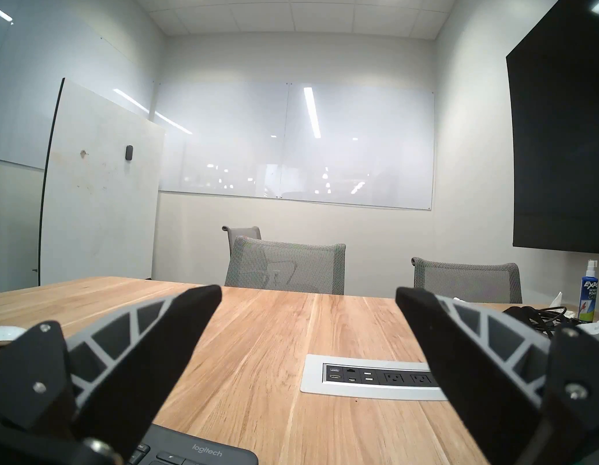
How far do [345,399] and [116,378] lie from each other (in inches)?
14.74

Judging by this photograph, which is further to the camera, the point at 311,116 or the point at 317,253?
the point at 311,116

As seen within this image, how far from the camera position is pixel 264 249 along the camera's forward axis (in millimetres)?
1123

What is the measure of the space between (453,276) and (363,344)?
0.667m

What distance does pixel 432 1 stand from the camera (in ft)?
6.763

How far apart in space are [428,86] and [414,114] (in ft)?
1.147

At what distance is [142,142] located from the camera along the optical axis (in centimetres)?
238.6

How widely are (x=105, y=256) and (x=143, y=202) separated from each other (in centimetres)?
61.3

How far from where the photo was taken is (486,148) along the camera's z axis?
1.668m

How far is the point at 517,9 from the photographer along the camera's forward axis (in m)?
1.179

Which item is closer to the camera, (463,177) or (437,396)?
(437,396)

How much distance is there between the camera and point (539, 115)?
0.979m

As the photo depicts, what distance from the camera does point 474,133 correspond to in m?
1.820

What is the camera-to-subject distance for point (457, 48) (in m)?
2.053

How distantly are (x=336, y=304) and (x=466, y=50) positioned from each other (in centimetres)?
226.7

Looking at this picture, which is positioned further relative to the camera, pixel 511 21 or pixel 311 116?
pixel 311 116

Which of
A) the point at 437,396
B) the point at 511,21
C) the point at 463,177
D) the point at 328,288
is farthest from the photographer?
the point at 463,177

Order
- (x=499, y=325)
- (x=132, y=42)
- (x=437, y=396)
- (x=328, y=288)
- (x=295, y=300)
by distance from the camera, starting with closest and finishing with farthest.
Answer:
(x=499, y=325), (x=437, y=396), (x=295, y=300), (x=328, y=288), (x=132, y=42)

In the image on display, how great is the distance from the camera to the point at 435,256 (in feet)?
8.186

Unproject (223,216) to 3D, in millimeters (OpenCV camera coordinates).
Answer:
(-780, -166, 2868)

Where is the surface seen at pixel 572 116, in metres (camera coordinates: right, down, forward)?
(0.979, -0.405, 0.785)

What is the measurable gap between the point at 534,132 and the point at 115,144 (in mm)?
2708

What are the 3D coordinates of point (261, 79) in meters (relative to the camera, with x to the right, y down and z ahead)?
(-0.405, -1.619, 2.817)
